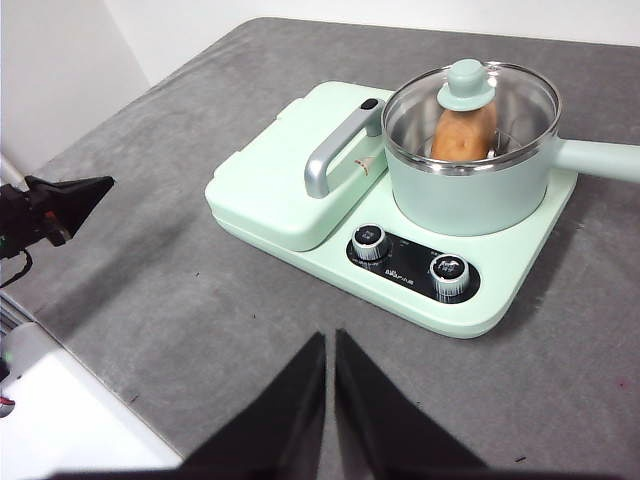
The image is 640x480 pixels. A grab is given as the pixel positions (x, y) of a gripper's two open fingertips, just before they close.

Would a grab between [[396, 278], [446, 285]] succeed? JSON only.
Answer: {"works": false, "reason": "finger_hits_object"}

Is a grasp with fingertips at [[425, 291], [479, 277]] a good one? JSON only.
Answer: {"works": true}

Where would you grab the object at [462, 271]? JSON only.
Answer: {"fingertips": [[418, 278], [481, 278]]}

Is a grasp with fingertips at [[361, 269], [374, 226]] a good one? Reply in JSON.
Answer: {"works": false, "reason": "blocked"}

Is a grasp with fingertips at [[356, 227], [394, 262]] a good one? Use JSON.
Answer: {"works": true}

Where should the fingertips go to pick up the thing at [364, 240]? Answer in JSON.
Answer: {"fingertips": [[345, 244], [394, 255]]}

